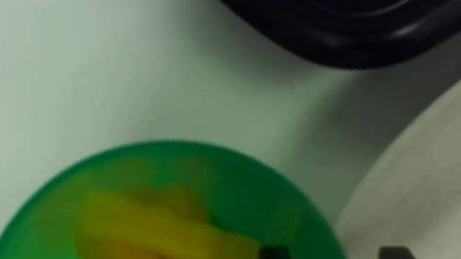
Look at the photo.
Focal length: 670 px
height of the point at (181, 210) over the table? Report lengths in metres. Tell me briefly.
It's 0.040 m up.

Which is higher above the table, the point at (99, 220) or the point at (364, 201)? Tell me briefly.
The point at (99, 220) is higher.

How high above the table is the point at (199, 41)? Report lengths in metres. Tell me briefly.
It's 0.000 m up.

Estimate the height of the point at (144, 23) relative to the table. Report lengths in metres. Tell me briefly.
It's 0.000 m up.

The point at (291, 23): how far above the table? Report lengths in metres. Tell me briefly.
Its height is 0.031 m.

